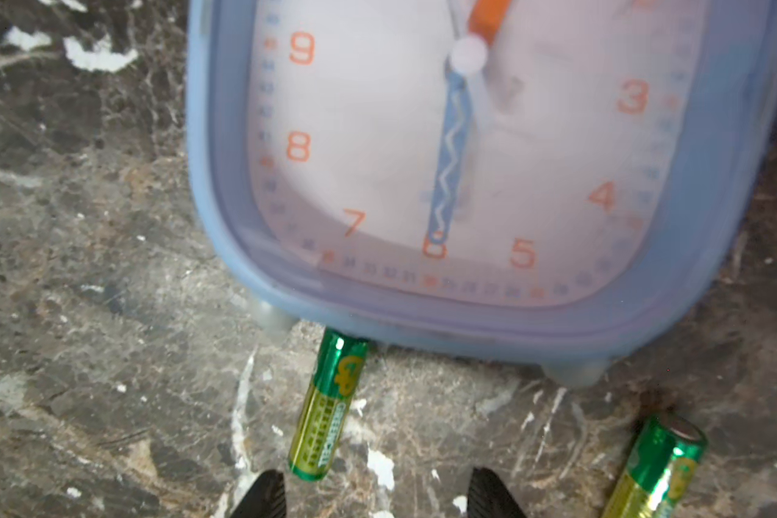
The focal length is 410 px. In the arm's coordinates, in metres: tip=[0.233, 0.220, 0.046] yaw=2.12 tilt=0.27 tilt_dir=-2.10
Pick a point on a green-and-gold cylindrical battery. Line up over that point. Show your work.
Green-and-gold cylindrical battery: at (665, 459)
Where the gripper would land: (390, 399)
Gap right in the image ≈ 0.076 m
Gap up in the image ≈ -0.006 m
Image right, in the arm's axes = (cos(yaw), sin(yaw)) = (cos(2.12), sin(2.12)) = (-0.522, 0.853)
Image up, in the arm's axes = (-sin(yaw), cos(yaw)) = (-0.853, -0.522)
Move = gap right × image right + gap up × image up = 0.076 × (-0.522, 0.853) + (-0.006) × (-0.853, -0.522) = (-0.035, 0.068) m
New position = tip + move = (0.233, 0.220) + (-0.035, 0.068) = (0.198, 0.288) m
Distance to move = √((-0.035)² + 0.068²) = 0.076 m
Lined up already (within 0.02 m)? 0.076 ≥ 0.02, so no
